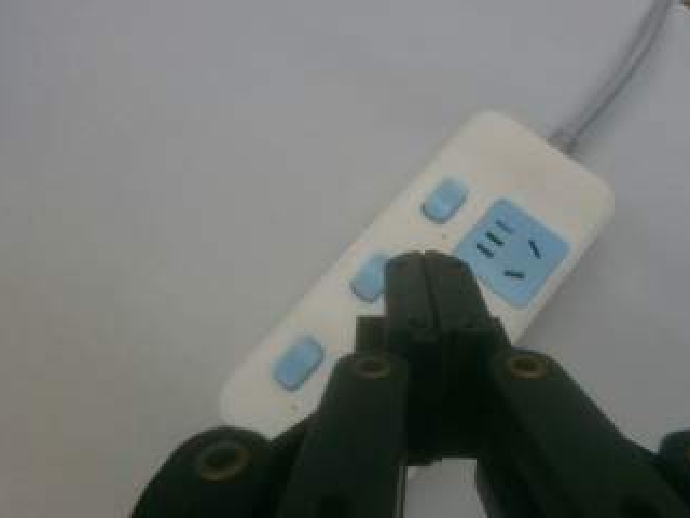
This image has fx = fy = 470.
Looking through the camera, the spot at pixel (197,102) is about 9.7 in away.
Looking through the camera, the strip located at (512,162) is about 7.5 in away.
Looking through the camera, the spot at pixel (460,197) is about 7.3 in away.
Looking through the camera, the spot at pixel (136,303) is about 8.5 in away.
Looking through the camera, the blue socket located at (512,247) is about 7.0 in away.
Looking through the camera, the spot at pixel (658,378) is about 7.4 in away.
